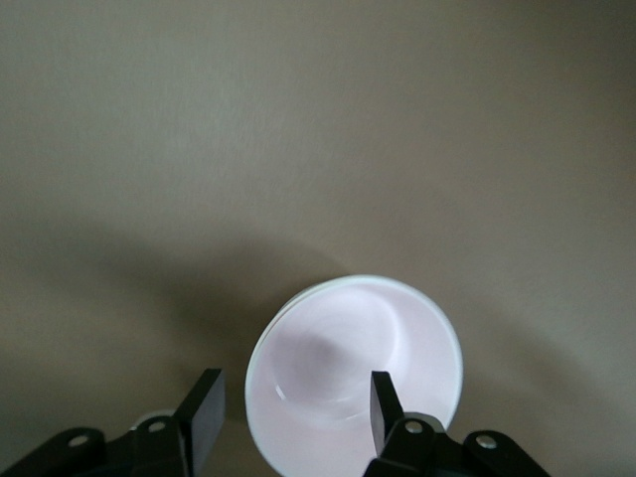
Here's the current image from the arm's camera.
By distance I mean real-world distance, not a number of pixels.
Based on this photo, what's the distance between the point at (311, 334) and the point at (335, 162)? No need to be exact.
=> 11 cm
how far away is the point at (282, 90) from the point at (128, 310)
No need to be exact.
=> 16 cm
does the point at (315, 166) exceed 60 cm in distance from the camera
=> no
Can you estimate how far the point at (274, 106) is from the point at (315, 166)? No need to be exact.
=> 4 cm
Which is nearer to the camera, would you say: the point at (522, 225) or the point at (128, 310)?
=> the point at (128, 310)
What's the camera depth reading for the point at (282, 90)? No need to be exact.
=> 23 cm
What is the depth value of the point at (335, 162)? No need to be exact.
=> 24 cm
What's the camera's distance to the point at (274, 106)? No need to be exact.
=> 23 cm
